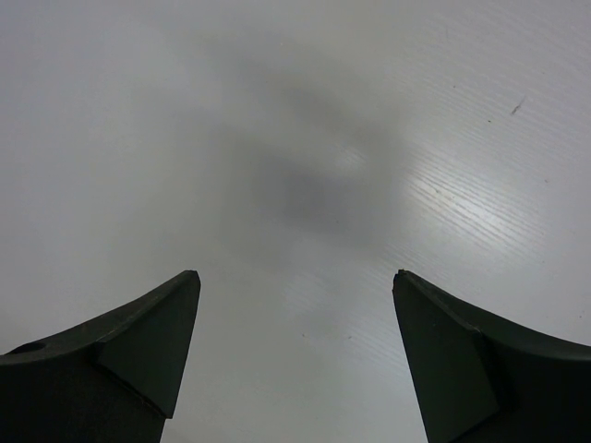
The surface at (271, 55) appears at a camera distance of 28.0 centimetres.
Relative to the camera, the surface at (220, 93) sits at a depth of 29.4 centimetres.
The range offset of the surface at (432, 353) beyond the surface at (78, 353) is 3.8 centimetres.
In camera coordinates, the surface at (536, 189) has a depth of 26.4 centimetres.
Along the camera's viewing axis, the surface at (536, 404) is 6.1 centimetres out.
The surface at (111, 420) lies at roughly 7.9 centimetres from the camera.
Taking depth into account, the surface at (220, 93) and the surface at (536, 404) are 29.1 centimetres apart.
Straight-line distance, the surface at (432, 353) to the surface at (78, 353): 9.0 centimetres.
